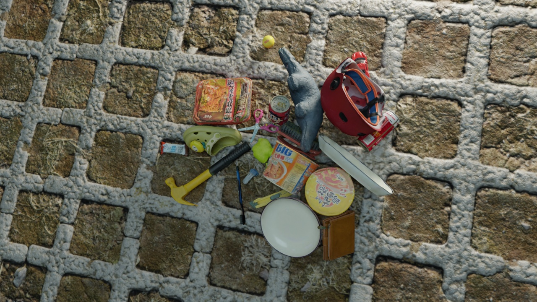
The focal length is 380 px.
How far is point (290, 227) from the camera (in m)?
1.119
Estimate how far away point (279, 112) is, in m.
1.163
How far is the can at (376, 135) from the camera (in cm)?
115.9
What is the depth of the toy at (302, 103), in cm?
117.5
